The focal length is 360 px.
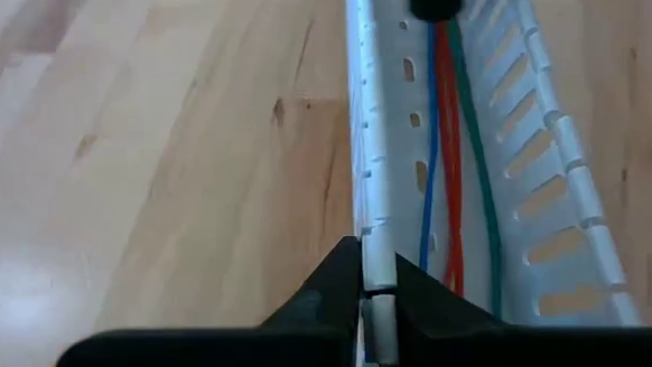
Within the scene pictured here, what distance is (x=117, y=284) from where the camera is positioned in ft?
0.51

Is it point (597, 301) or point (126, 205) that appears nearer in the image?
point (597, 301)

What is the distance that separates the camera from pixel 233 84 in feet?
0.63

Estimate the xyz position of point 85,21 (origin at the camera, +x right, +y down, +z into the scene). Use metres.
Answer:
(-0.151, -0.101, 0.227)

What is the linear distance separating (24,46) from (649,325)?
0.34 m

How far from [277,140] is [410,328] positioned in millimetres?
127

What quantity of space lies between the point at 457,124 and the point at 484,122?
1.1 centimetres

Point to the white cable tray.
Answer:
(383, 152)

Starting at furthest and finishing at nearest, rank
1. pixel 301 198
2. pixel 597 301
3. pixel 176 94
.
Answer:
pixel 176 94
pixel 301 198
pixel 597 301

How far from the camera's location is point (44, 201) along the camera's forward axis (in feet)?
0.58

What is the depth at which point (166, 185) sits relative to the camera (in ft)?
0.56

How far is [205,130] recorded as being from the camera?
7.15 inches

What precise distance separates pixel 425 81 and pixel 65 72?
20.3 cm

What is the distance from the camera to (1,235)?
172 mm

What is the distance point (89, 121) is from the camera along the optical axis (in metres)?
0.19

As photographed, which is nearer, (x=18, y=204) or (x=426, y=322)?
(x=426, y=322)

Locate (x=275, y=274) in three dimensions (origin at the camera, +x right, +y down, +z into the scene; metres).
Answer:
(-0.021, 0.038, 0.149)

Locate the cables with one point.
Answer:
[449, 141]

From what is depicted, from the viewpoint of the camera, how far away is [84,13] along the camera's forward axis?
0.758 ft
